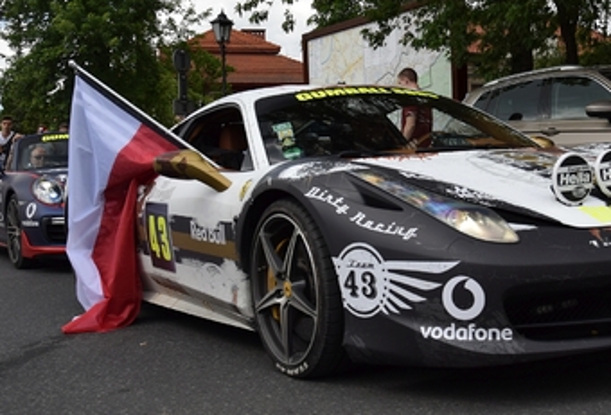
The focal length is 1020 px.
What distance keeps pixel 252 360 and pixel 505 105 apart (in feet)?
19.9

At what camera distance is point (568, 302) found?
352 cm

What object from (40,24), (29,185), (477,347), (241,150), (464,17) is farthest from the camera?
(40,24)

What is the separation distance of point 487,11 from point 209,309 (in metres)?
10.7

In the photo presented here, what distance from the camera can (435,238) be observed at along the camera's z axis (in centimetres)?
354

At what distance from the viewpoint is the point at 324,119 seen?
196 inches

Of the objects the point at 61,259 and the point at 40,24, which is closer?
the point at 61,259

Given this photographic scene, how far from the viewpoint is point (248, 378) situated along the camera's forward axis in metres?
4.27

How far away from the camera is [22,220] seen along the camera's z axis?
8.80 meters

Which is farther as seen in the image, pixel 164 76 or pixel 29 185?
pixel 164 76

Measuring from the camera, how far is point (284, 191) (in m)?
4.22

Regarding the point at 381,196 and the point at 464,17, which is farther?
the point at 464,17

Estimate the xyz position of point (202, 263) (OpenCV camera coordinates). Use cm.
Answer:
(-49, 27, 496)

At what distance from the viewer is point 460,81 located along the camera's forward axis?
58.8 feet

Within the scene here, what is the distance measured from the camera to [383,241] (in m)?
3.66

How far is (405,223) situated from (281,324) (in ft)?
2.92

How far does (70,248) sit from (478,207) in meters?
3.00

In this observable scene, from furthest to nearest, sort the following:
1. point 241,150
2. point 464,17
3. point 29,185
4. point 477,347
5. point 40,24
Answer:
point 40,24
point 464,17
point 29,185
point 241,150
point 477,347

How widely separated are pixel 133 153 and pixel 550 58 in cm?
2226

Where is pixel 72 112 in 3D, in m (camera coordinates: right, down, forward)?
(-1.34, -0.55, 6.11)

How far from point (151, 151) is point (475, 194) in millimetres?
2250

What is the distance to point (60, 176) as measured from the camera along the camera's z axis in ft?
29.1

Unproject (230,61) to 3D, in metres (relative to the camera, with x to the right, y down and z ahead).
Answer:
(-4.50, -8.86, 62.90)
